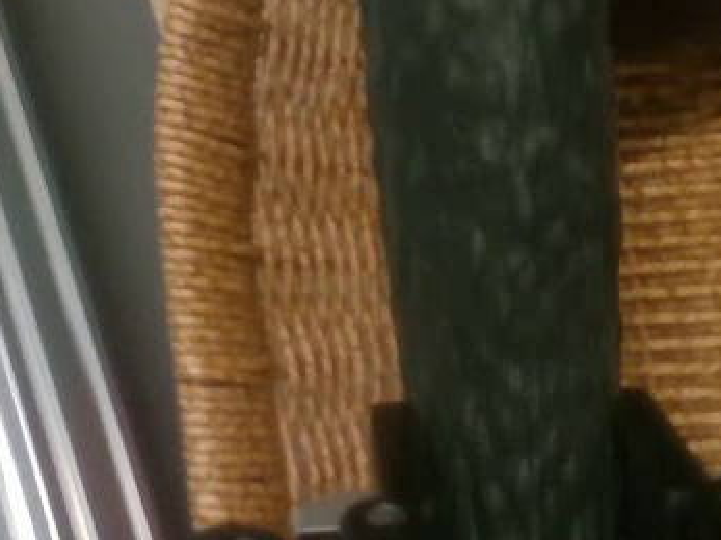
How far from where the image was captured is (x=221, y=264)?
25.7 cm

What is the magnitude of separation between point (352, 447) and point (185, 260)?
5.3 cm

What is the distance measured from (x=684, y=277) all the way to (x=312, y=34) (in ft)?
0.30

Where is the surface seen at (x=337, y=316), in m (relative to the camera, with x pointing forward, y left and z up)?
(0.268, 0.005, -0.010)

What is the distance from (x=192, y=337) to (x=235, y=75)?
0.06 metres

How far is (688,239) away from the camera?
0.25 m

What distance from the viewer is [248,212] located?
0.26m

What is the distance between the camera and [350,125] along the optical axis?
10.70 inches

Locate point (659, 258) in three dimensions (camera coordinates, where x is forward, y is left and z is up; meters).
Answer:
(0.252, -0.059, 0.002)

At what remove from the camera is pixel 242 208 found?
262mm

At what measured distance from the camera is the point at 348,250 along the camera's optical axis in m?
0.27

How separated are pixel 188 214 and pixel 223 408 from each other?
0.04m

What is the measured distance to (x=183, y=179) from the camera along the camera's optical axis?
255mm

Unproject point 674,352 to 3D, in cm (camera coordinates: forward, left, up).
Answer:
(25.1, -6.1, -1.6)

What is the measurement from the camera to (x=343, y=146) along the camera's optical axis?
0.890ft

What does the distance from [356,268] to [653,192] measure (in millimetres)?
63

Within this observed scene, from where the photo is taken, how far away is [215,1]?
257 mm
